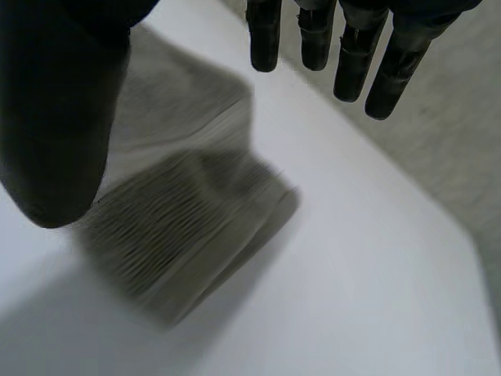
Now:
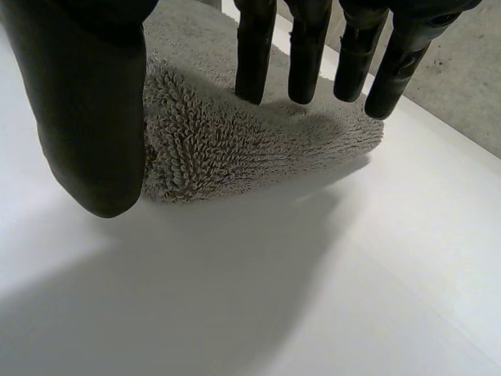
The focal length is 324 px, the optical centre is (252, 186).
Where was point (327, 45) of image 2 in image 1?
[237, 16]
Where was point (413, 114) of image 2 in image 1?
[301, 96]
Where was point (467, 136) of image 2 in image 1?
[351, 121]
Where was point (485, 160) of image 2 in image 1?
[354, 145]
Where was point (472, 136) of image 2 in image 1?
[355, 121]
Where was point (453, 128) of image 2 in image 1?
[340, 113]
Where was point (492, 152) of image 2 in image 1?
[369, 138]
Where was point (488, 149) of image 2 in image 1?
[366, 134]
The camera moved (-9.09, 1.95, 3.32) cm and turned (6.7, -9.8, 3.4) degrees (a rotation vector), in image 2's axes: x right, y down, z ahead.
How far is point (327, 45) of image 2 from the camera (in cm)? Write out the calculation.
In image 1: (237, 16)
Lens distortion: small
With the camera's turn undone = (237, 16) rotated by (-6.7, 9.8, -3.4) degrees = (283, 61)
Parallax in x = 283 - 327 = -44 px
Pixels from centre = 283 - 252 = 31 px
Depth = (focal length · move right - pixels from centre · move ahead) / parallax = (324 · (-9.09) - 31 · 3.32) / (-44) = (-2945.16 - 102.92) / (-44) = -3048.08 / (-44) = 69.3 cm
